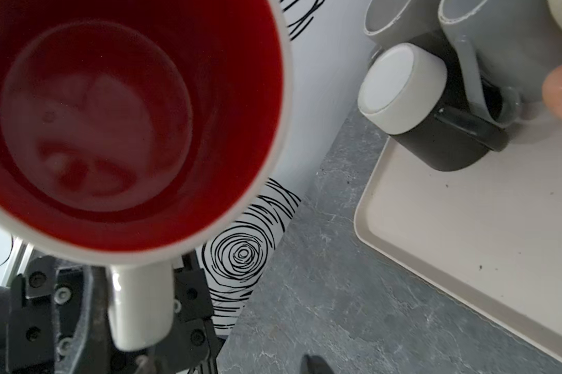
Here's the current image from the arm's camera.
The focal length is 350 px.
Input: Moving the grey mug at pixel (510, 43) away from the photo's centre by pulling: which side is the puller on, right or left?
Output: right
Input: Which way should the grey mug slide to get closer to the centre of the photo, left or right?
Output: left
